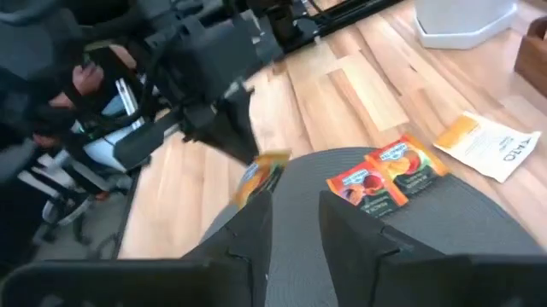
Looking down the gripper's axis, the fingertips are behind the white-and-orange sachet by 0.190 metres.
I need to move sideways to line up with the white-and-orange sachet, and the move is 0.228 metres to the right.
